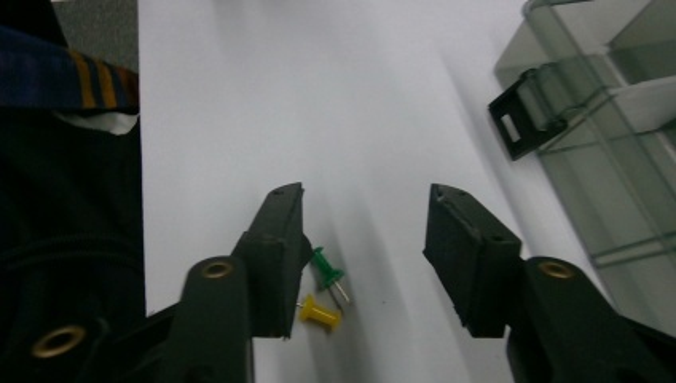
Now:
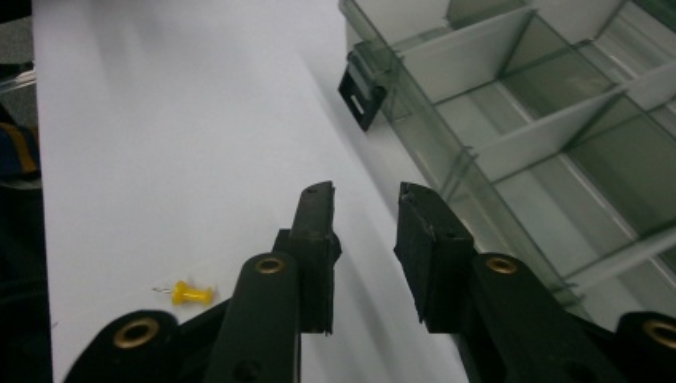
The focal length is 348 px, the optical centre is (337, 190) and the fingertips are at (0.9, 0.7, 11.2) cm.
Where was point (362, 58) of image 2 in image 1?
[548, 81]
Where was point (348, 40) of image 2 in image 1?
[514, 50]
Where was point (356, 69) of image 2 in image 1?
[532, 92]
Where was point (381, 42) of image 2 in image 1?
[584, 64]
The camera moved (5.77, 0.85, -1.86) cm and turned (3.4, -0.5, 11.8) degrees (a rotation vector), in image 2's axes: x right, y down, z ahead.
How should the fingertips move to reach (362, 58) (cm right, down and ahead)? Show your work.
Match in image 1: (548, 81)
Lens distortion: small
With the camera's turn undone = (548, 81) rotated by (-3.4, 0.5, -11.8) degrees = (524, 62)
Shift in x = 524 − 362 = 162 px
Pixels from centre = 524 − 337 = 187 px
Depth = (focal length × move right − pixels from centre × move ahead) ÷ shift = (348 × 5.77 − 187 × (-1.86)) ÷ 162 = (2007.96 − (-347.82)) ÷ 162 = 2355.78 ÷ 162 = 14.5 cm
Right of the camera = (x − centre x) × depth ÷ focal length = (362 − 337) × 14.5 ÷ 348 = 1.0 cm
Down from the camera = (y − centre y) × depth ÷ focal length = (58 − 190) × 14.5 ÷ 348 = -5.5 cm
From the fingertips = (right, down, depth) − fingertips = (1.0, -5.5, 14.5) − (0.9, 0.7, 11.2) = (0.1, -6.2, 3.3) cm
Between the fingers? no
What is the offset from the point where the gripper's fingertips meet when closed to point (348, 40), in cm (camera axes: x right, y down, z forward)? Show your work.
Match in image 1: (514, 50)
Lens distortion: small
With the camera's turn undone = (514, 50) rotated by (-3.4, 0.5, -11.8) degrees = (484, 40)
Shift in x = 484 − 348 = 136 px
Pixels from centre = 484 − 337 = 147 px
Depth = (focal length × move right − pixels from centre × move ahead) ÷ shift = (348 × 5.77 − 147 × (-1.86)) ÷ 136 = (2007.96 − (-273.42)) ÷ 136 = 2281.38 ÷ 136 = 16.8 cm
Right of the camera = (x − centre x) × depth ÷ focal length = (348 − 337) × 16.8 ÷ 348 = 0.5 cm
Down from the camera = (y − centre y) × depth ÷ focal length = (40 − 190) × 16.8 ÷ 348 = -7.2 cm
From the fingertips = (right, down, depth) − fingertips = (0.5, -7.2, 16.8) − (0.9, 0.7, 11.2) = (-0.4, -7.9, 5.6) cm
Between the fingers? no
